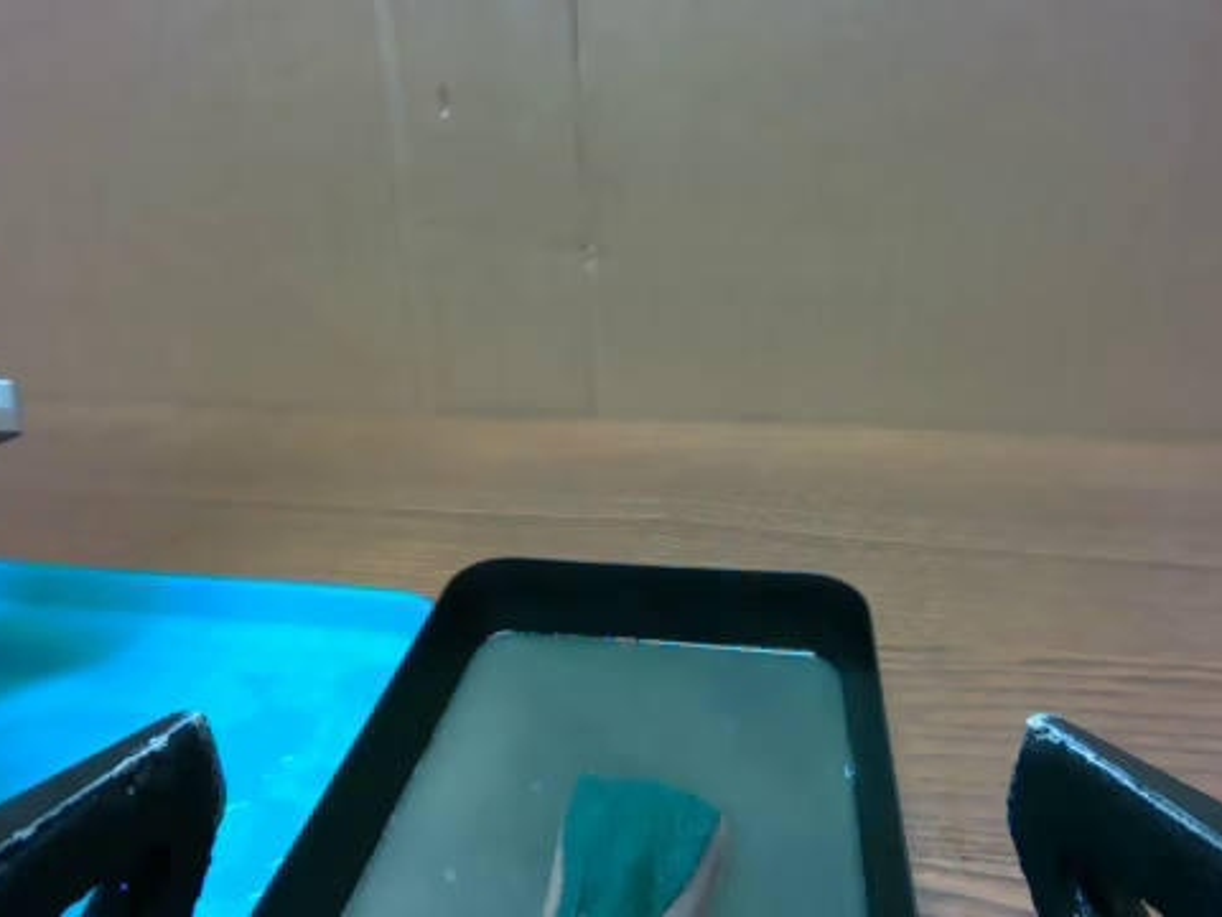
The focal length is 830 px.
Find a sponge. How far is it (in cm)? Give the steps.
Location: (637, 864)
Edge pixels: (558, 845), (724, 845)
Size in the image = 724 − 558 = 166 px
Actual size ≈ 5.6 cm
Distance = focal length × actual size / size in the image = 830 × 5.6 / 166 = 28.0 cm
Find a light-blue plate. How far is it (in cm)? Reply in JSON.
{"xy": [95, 650], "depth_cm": 41.1}
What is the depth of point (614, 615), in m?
0.393
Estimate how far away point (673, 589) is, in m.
0.384
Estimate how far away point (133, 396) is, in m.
0.737
